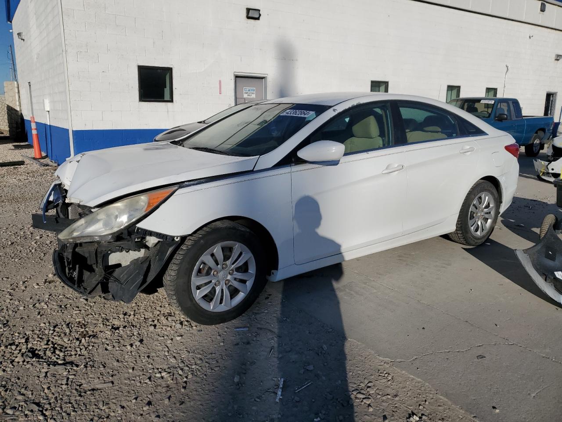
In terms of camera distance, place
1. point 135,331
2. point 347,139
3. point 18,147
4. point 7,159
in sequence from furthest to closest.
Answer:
point 18,147
point 7,159
point 347,139
point 135,331

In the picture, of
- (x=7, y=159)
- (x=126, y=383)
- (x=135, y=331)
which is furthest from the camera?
(x=7, y=159)

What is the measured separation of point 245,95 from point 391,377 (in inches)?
395

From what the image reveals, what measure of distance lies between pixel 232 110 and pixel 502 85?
16652 mm

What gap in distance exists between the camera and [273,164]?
343 cm

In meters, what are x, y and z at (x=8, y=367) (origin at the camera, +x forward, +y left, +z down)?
(2.86, 1.76, 1.01)

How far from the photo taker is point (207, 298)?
10.8ft

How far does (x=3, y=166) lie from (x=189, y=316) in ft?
35.4

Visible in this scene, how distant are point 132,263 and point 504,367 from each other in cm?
259

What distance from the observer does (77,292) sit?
3150 millimetres

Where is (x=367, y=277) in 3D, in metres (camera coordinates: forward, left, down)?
(4.31, -0.84, 0.65)

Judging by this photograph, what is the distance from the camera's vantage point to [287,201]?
137 inches

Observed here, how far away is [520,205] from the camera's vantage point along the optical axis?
7.24 meters

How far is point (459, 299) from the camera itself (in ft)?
12.7

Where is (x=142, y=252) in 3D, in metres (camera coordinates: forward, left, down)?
(3.18, 0.99, 0.29)

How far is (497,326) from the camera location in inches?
135

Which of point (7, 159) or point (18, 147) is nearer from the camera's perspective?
point (7, 159)

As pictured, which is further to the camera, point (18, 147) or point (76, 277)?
point (18, 147)

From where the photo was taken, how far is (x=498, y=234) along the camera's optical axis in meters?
5.70

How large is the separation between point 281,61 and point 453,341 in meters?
10.2

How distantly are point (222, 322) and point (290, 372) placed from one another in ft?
2.44

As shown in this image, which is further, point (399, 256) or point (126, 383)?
point (399, 256)

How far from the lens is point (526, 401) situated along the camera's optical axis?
2570mm
